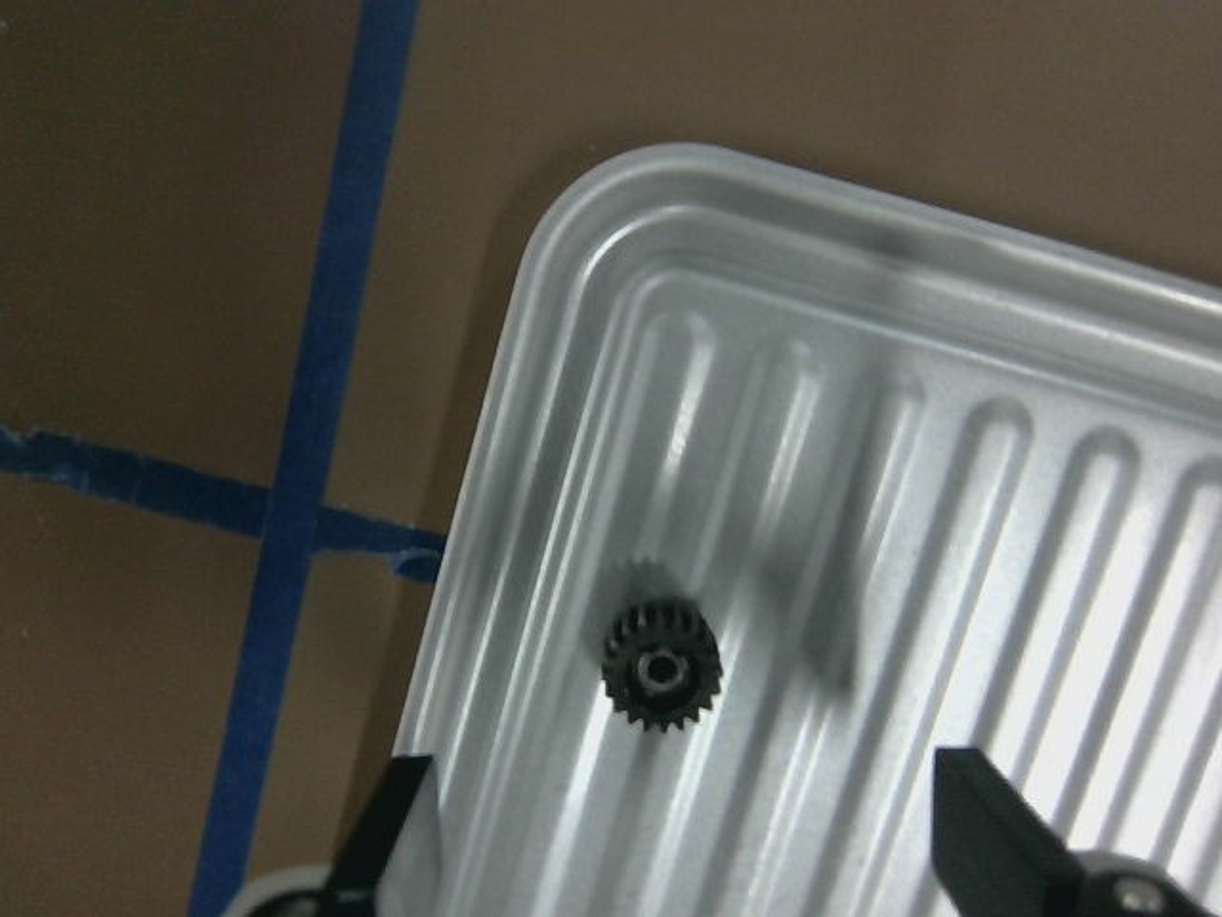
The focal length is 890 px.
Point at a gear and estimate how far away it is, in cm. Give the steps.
Location: (659, 648)
Opposite edges: (650, 603), (670, 725)
Apparent size = sqrt((670 - 650)^2 + (725 - 603)^2) = 124 px
Actual size: about 2.2 cm
Depth = focal length * actual size / apparent size = 890 * 2.2 / 124 = 15.8 cm
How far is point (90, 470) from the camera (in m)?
0.170
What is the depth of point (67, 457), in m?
0.170
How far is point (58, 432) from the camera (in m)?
0.170
